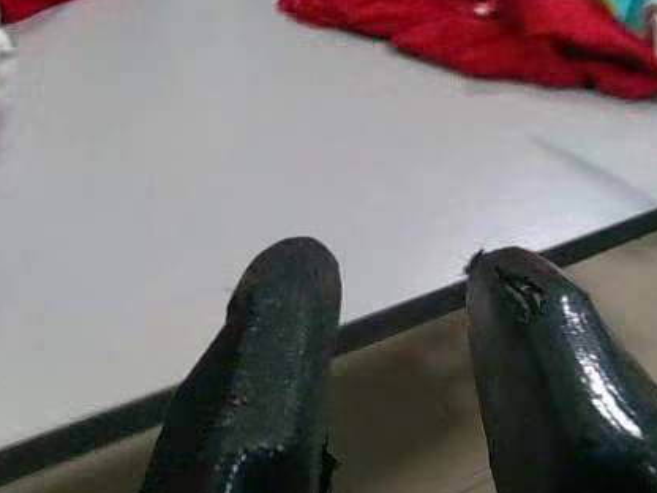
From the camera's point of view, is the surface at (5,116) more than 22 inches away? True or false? False.
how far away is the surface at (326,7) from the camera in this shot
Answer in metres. 0.550 metres.
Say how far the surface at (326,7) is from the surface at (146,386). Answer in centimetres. 42.9 centimetres.
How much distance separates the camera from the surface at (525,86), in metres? 0.431 metres.
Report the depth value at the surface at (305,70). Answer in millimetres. 449 millimetres.
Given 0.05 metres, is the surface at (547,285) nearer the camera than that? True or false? False.
